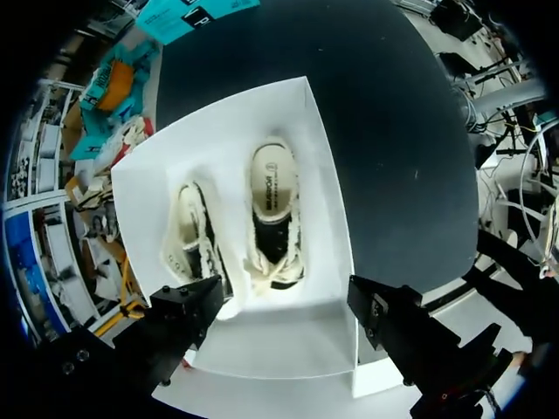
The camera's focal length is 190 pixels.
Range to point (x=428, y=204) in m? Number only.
0.270

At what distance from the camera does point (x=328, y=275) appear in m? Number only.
0.310

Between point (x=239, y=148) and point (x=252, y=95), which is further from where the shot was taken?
point (x=239, y=148)

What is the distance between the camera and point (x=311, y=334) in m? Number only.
0.287

